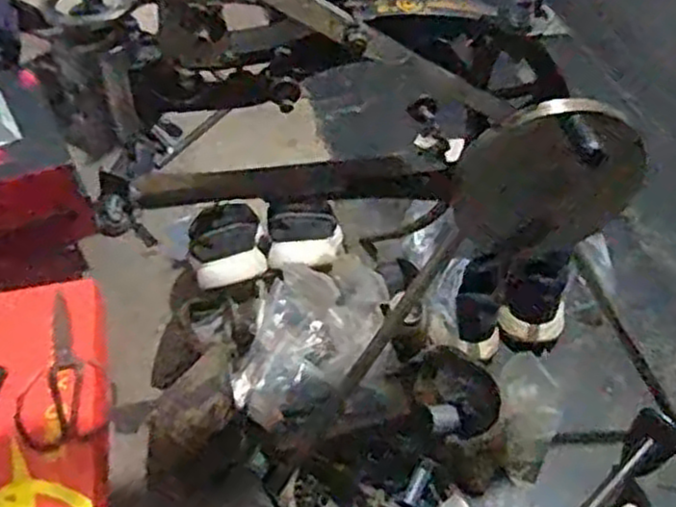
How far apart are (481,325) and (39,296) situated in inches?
19.89

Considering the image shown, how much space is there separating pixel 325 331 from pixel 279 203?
165 mm

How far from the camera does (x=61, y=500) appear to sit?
744 mm

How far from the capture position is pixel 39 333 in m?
0.84

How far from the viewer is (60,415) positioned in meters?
0.79

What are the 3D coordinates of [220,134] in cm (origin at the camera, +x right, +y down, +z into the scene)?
(-18.8, -19.9, 124.6)

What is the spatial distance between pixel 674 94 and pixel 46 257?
3.560 ft

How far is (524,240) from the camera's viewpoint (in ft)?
3.09

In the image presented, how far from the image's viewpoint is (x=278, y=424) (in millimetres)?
822

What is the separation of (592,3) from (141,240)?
3.407ft

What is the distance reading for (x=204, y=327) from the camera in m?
0.90

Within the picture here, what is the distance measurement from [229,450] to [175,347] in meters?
0.15

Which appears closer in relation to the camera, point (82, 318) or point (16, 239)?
point (82, 318)

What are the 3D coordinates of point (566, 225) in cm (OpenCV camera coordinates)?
(29.3, -3.7, 93.5)

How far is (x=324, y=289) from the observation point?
882 millimetres

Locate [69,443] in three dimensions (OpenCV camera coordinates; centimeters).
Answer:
(-24.8, 17.5, 78.0)

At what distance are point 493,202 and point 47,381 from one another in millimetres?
531

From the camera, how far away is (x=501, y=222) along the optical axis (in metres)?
0.93

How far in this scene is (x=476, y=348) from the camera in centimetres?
94.1
